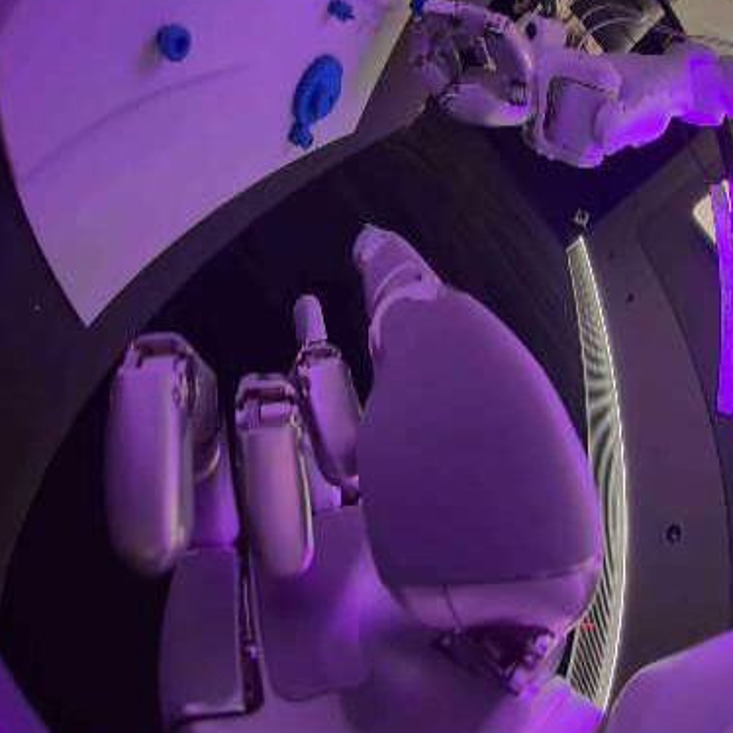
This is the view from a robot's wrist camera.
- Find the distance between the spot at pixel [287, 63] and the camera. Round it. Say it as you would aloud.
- Fifteen centimetres.
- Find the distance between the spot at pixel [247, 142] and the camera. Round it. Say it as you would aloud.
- Eighteen centimetres.
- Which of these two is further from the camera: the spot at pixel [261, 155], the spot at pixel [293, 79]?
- The spot at pixel [261, 155].
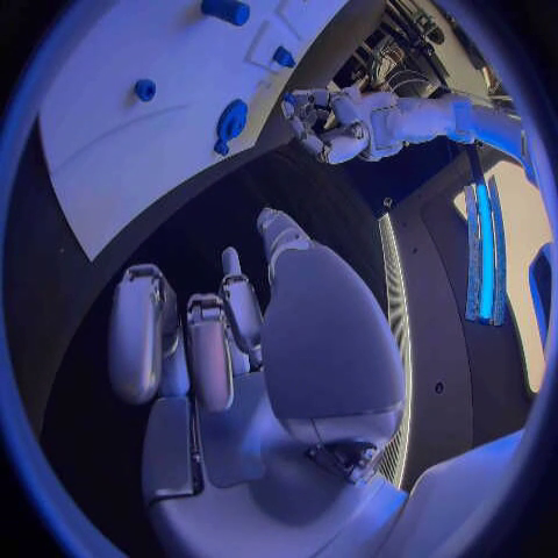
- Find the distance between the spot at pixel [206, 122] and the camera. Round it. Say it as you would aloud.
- Sixteen centimetres.
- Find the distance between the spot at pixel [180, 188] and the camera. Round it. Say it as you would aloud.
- Twenty-three centimetres.
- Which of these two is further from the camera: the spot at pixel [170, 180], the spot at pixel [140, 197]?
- The spot at pixel [170, 180].
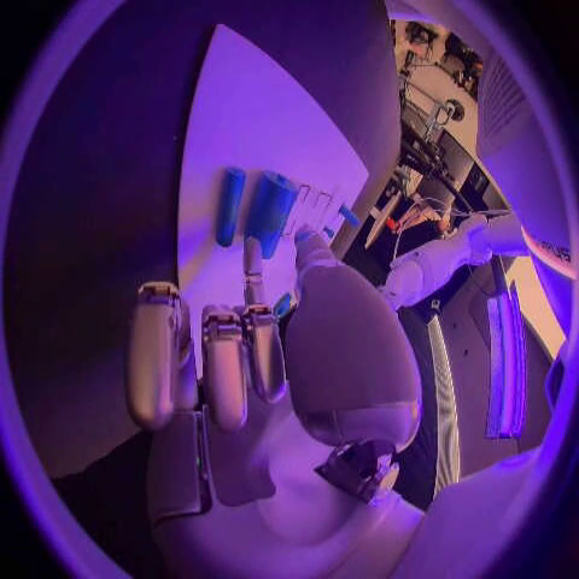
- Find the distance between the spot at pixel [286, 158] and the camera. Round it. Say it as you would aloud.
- Thirteen centimetres.
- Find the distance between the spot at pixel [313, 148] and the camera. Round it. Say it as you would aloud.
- Fourteen centimetres.
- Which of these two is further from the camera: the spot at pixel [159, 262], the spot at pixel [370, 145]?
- The spot at pixel [370, 145].
